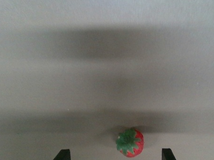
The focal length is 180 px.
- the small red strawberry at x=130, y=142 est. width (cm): 3.1
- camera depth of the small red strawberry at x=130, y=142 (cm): 20.3
